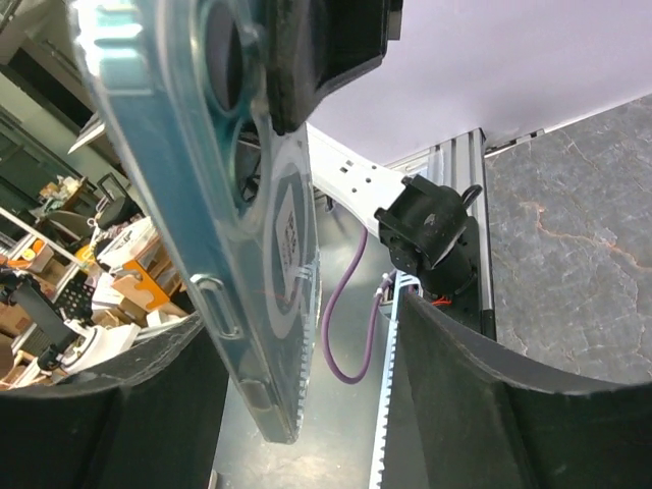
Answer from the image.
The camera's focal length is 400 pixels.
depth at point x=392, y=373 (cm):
45.8
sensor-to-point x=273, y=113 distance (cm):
7.6
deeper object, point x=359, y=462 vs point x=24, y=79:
point x=24, y=79
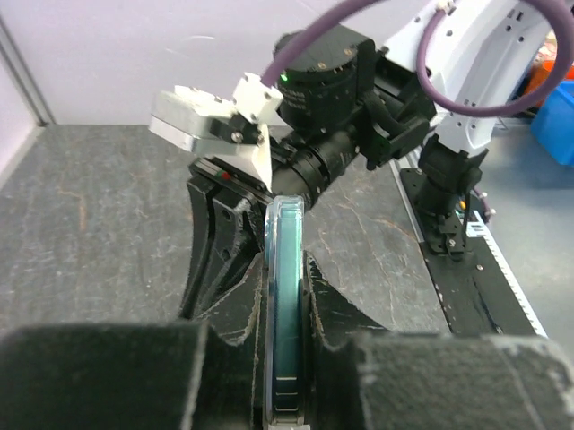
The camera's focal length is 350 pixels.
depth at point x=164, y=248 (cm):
53.4
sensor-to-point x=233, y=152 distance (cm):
20.3
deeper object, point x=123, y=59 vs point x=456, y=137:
point x=123, y=59
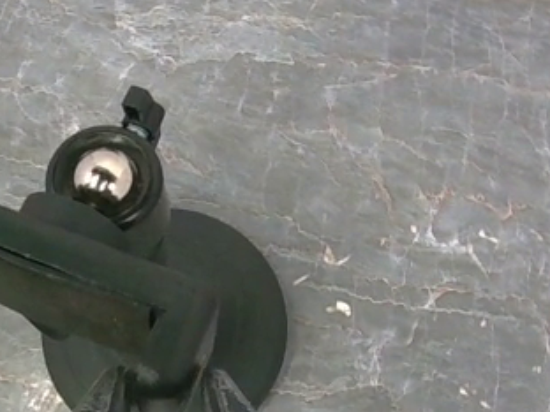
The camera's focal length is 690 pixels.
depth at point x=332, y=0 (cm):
38.1
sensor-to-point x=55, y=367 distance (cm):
29.7
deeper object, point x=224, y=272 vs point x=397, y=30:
point x=397, y=30
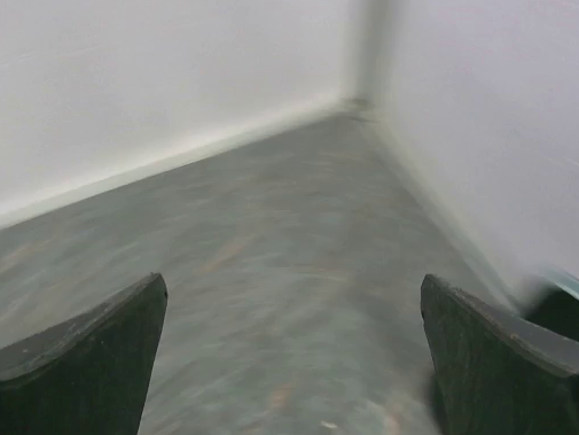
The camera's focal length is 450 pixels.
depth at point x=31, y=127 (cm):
51.7
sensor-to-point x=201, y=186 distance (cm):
59.3
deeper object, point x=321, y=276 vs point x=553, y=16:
point x=321, y=276
